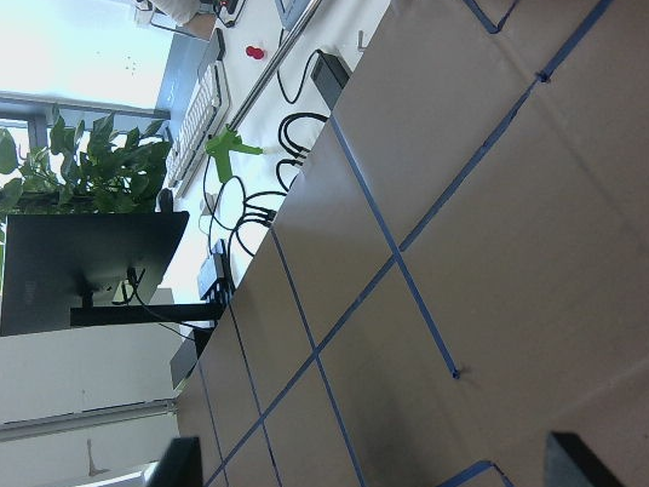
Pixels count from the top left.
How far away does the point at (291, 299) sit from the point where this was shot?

878 mm, roughly.

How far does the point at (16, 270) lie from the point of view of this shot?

About 1055 mm from the camera.

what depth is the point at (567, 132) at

It's about 459 mm away.

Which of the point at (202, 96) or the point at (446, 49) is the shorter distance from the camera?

The point at (446, 49), it seems.

